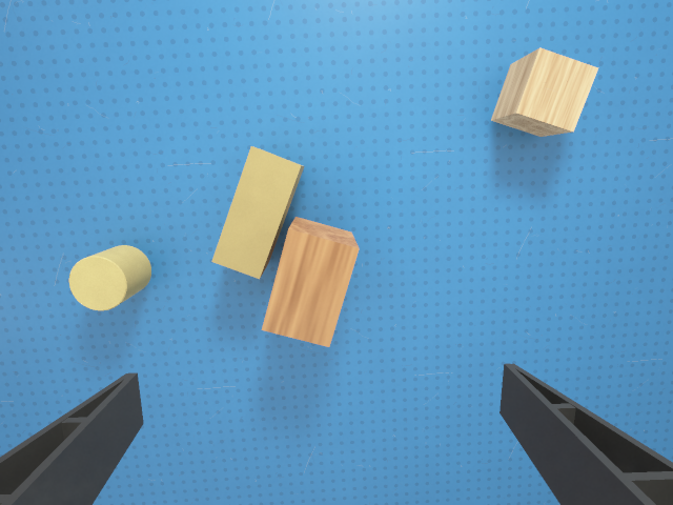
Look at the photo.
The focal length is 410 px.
> What's the z-distance of the block at pixel x=310, y=282 from the camera?
A: 10.8cm
B: 46.1cm
C: 22.3cm
C
> For this image, determine the depth of the cylinder at pixel x=109, y=277.
A: 52.6cm
B: 24.2cm
B
> Tell me how far it is between point x=155, y=119 and the block at pixel x=310, y=282.
A: 38.4cm
B: 23.9cm
C: 61.7cm
D: 14.9cm
D
